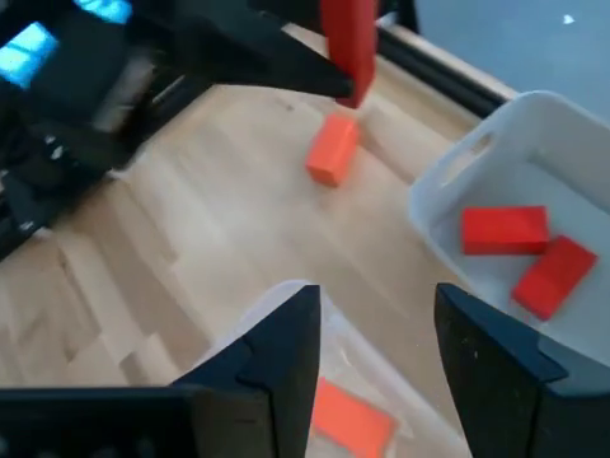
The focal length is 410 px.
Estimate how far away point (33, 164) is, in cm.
43.1
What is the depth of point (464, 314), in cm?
8.5
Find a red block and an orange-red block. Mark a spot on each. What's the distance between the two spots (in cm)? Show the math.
Red block: pixel (552, 279), depth ≈ 30.3 cm
Orange-red block: pixel (353, 57), depth ≈ 15.4 cm
Offset across the image ≈ 18.1 cm
Depth offset = 30.3 − 15.4 = 14.9 cm
Total distance = √(offset across the image² + depth offset²) = √(18.1² + 14.9²) = 23.4 cm
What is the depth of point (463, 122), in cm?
40.6
